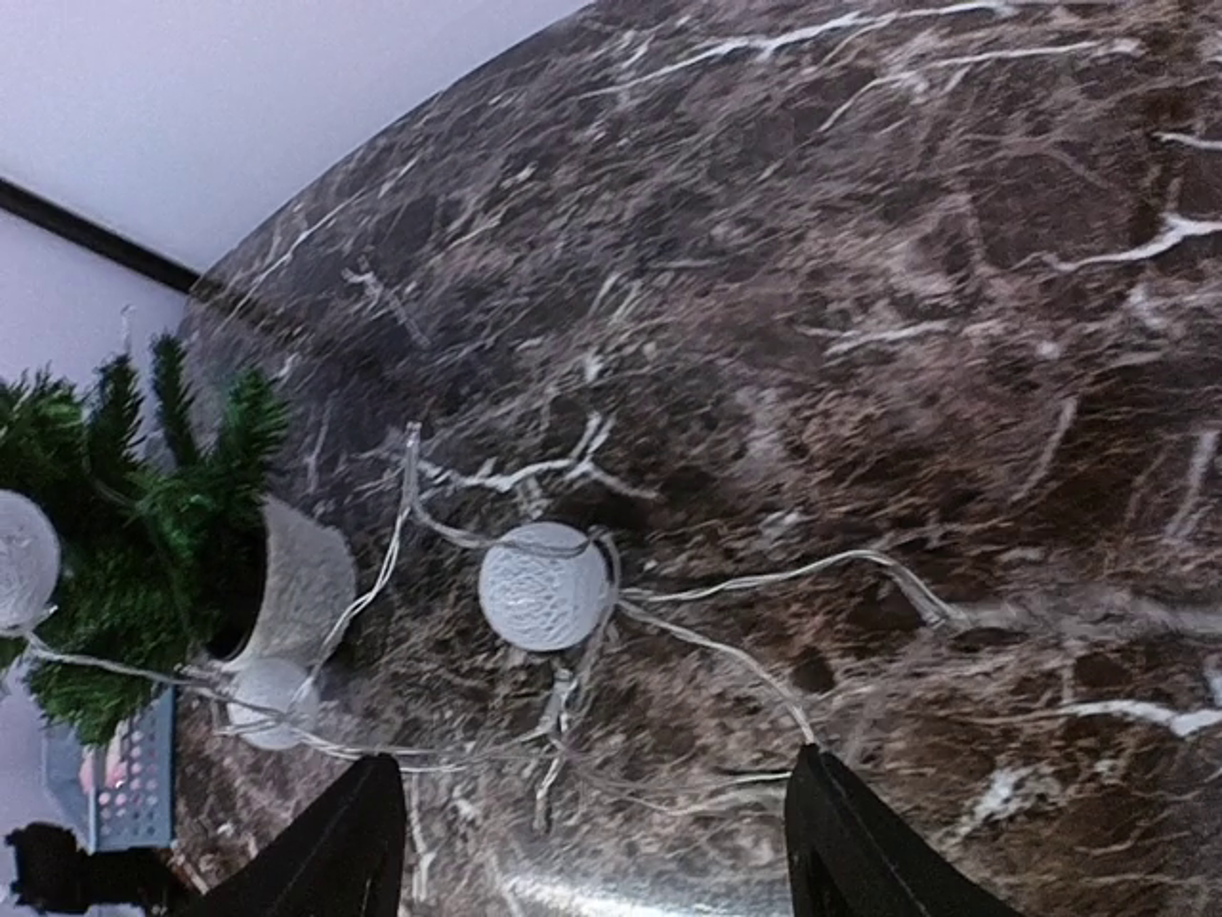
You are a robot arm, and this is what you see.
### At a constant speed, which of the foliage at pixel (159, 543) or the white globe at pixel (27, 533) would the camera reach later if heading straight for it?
The foliage

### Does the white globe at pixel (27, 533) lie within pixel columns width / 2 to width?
No

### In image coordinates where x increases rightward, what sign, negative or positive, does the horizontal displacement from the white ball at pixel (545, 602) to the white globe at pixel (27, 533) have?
Negative

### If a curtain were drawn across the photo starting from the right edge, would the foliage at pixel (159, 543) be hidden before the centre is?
No

